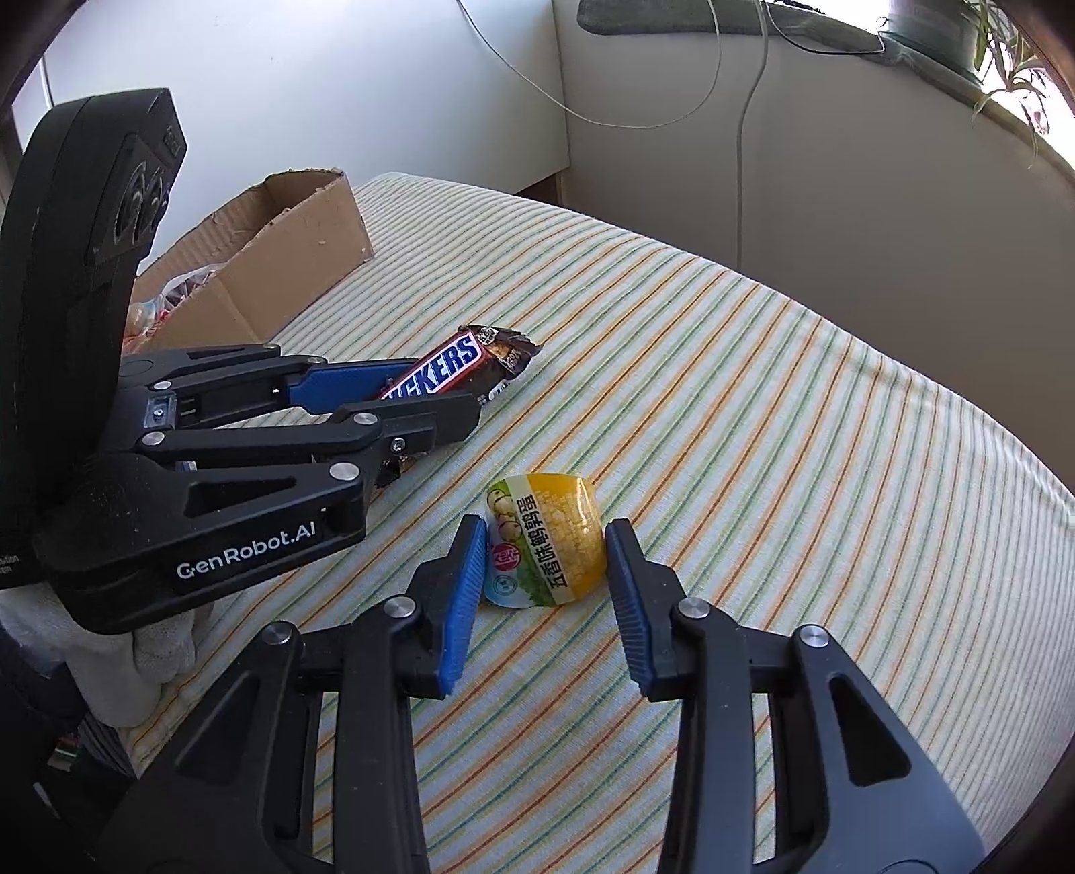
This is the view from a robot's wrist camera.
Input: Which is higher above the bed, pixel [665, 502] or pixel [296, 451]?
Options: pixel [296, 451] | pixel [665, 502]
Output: pixel [296, 451]
